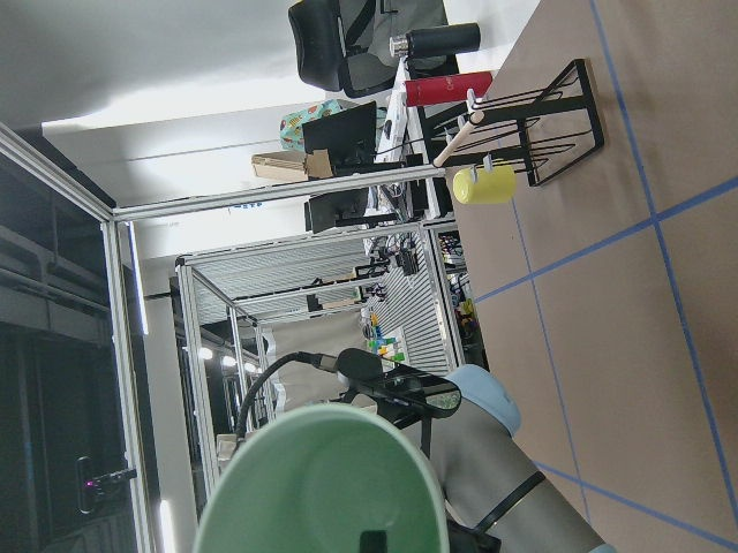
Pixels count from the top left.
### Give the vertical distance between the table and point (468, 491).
33.6 centimetres

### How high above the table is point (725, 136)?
0.0 centimetres

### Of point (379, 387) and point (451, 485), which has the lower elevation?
Point (451, 485)

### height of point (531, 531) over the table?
30.0 centimetres

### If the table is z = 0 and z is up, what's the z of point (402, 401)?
38.5 centimetres

